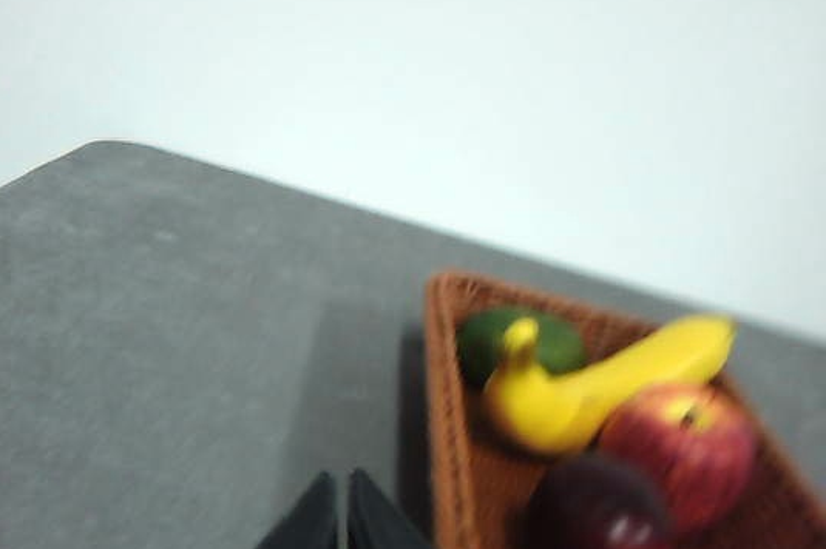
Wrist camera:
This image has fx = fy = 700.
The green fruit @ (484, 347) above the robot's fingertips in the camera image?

Yes.

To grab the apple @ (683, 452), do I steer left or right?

Hmm, right.

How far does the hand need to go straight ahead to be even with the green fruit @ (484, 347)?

28.2 cm or so.

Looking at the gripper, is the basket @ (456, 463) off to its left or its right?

Right, judging by the image.

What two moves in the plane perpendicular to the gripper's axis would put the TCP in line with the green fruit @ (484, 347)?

Shift 8.3 cm right and 8.9 cm down.

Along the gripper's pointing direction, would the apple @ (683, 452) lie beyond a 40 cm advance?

no

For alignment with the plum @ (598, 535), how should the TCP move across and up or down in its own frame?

To line the gripper up with the plum @ (598, 535) in its own frame, it should move 9.9 cm right and 10.4 cm down.

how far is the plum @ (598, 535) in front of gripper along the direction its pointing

I'd say 12.5 cm.

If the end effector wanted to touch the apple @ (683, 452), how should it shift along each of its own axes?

In the gripper's own frame, the offset from the fingertips to the apple @ (683, 452) is 15.7 cm right, 10.1 cm down and 18.2 cm forward.

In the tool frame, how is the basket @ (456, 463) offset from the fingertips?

It's 4.4 cm right, 8.1 cm down and 14.0 cm forward.

